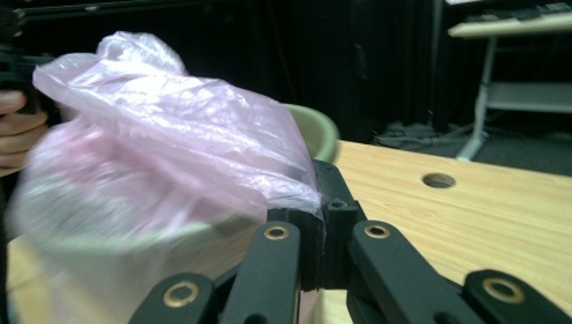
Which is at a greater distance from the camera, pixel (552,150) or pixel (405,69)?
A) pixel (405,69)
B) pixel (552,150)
A
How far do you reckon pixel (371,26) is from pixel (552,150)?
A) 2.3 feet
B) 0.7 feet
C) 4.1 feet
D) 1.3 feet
C
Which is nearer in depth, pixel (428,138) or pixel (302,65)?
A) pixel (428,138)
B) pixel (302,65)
B
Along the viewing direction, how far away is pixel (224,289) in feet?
0.2 feet
